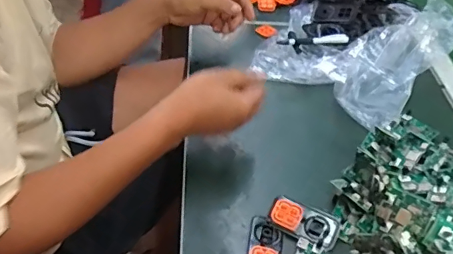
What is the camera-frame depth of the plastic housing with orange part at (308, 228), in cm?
50.8
